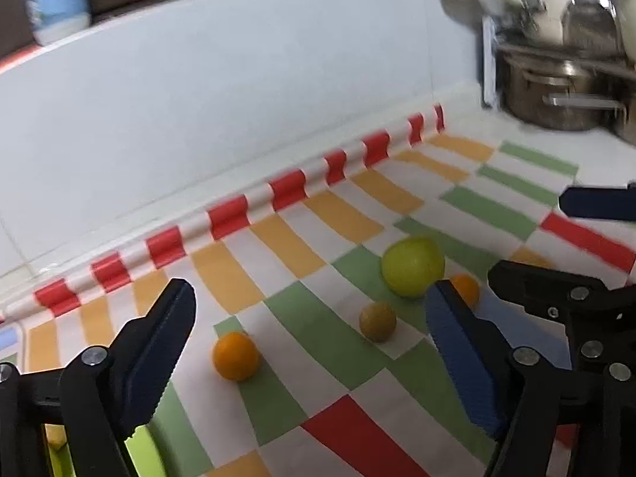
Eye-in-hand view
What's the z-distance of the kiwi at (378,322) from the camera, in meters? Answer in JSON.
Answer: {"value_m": 0.235}
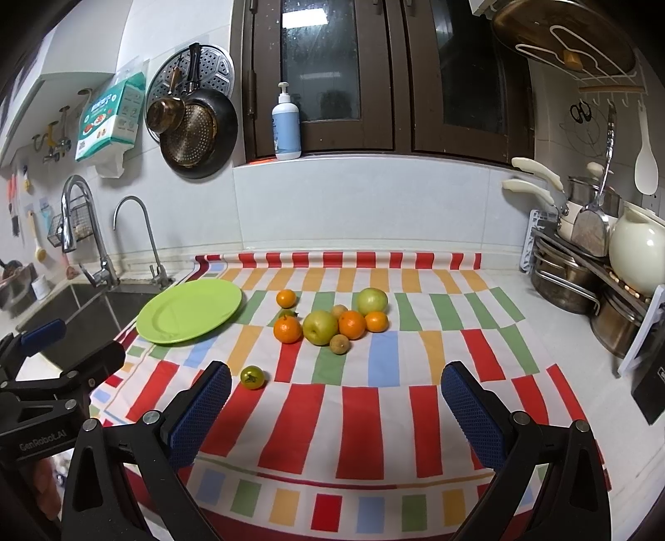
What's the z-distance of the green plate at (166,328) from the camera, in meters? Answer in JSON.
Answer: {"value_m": 0.383}
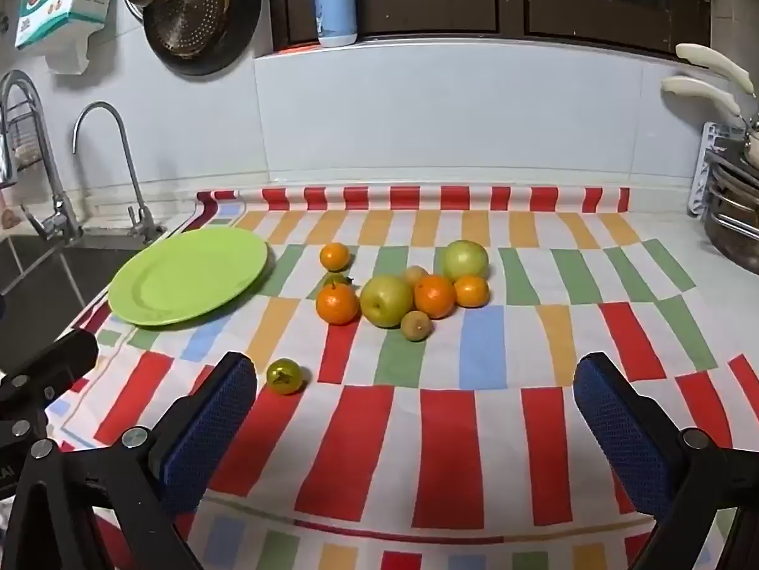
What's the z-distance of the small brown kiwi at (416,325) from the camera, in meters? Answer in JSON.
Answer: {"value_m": 0.336}
